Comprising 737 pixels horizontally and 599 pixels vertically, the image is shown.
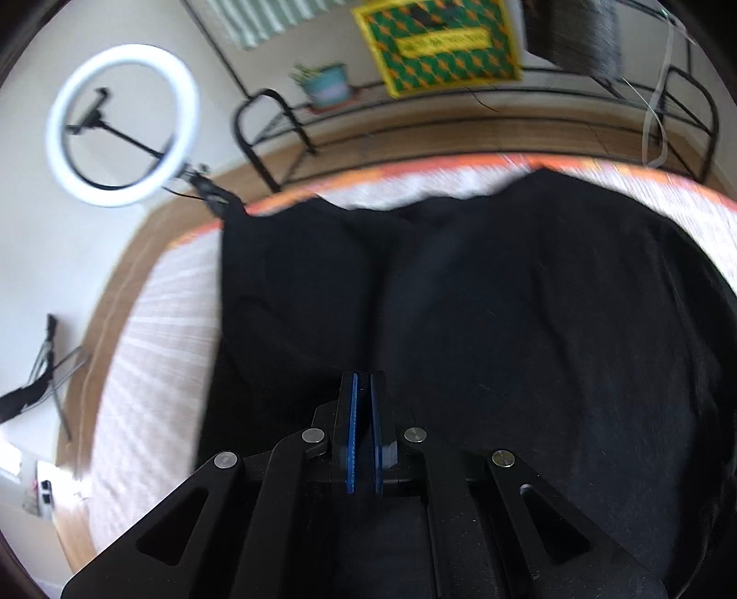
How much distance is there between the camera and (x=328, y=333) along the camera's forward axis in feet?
0.580

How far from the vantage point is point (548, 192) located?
16.0cm

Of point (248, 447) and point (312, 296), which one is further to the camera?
point (312, 296)

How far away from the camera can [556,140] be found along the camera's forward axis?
1.893ft

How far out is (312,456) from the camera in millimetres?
69

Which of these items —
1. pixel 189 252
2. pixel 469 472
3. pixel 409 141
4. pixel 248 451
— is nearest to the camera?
pixel 469 472

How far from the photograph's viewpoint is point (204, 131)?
112.0cm

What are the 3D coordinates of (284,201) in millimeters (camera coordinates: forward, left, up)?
(298, 89, 120)

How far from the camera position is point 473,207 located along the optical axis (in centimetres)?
17.9

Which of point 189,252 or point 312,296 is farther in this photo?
point 189,252

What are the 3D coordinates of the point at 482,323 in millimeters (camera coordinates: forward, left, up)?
(141, -63, -9)

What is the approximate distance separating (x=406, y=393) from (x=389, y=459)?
0.073 meters

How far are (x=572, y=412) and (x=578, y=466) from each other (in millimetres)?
28

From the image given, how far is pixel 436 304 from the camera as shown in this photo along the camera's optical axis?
0.511 ft

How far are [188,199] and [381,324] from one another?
5.713 feet

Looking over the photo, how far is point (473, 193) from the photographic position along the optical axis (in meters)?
0.193

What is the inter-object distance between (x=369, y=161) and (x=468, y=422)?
33.53 inches

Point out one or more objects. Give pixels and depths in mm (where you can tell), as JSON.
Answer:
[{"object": "potted plant", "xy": [324, 85], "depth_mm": 587}, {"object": "ring light", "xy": [122, 124]}, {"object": "spread black garment", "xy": [506, 322], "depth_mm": 136}, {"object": "black wire rack", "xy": [462, 118]}]
